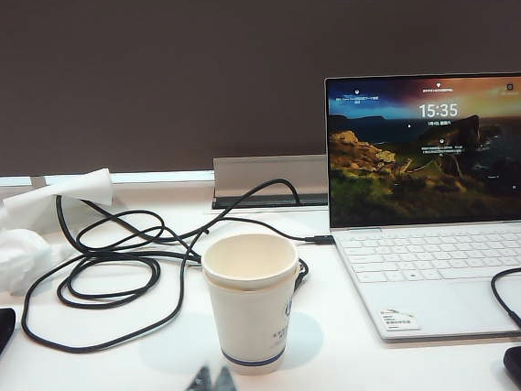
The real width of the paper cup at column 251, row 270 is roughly 0.06 m.
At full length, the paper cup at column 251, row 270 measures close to 0.11 m.
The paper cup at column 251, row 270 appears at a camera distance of 0.34 m.
